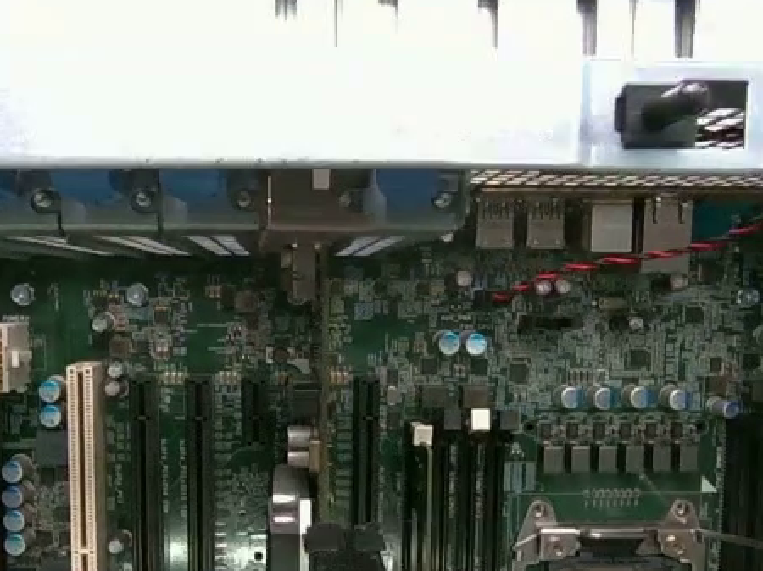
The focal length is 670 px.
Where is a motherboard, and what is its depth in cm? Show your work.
Location: (529, 437)
Edges: (2, 429), (731, 438)
Size in pixels = √((731 − 2)² + (438 − 429)²) = 729 px
Actual size ≈ 27.6 cm
Distance from the camera = focal length × actual size / size in pixels = 670 × 27.6 / 729 = 25.4 cm
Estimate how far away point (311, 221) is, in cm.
13.5
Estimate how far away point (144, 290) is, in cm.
24.3
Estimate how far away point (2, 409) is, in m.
0.245
